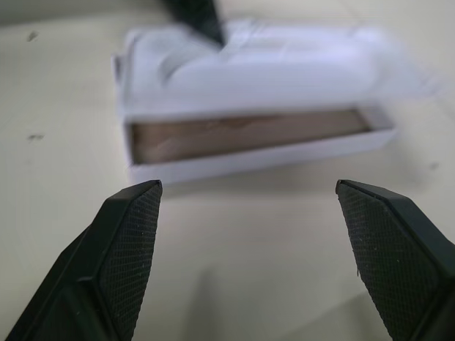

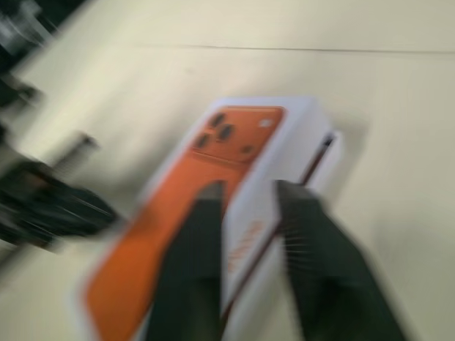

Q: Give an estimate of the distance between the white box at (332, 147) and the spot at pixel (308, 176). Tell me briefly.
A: approx 2.6 cm
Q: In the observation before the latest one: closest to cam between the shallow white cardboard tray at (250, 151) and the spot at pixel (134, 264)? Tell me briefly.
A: The spot at pixel (134, 264) is nearer.
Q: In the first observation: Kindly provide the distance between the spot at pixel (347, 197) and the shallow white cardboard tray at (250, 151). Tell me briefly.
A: Around 9.1 cm.
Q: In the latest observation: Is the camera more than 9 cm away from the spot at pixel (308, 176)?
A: yes
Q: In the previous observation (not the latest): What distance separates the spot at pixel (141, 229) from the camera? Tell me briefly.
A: I'd say 7.9 cm.
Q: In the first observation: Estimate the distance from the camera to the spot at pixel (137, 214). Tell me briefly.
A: 7.6 cm.
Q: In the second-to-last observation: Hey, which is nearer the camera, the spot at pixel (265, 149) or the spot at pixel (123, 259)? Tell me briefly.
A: The spot at pixel (123, 259) is closer to the camera.
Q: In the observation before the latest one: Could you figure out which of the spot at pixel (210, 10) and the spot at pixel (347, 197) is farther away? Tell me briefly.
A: The spot at pixel (210, 10) is the more distant one.
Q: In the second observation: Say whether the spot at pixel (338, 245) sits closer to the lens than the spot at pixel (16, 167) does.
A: yes
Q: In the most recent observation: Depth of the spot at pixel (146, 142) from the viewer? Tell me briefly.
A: It's 28.6 cm away.
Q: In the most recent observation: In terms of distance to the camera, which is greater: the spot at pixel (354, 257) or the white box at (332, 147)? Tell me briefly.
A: The white box at (332, 147) is further.
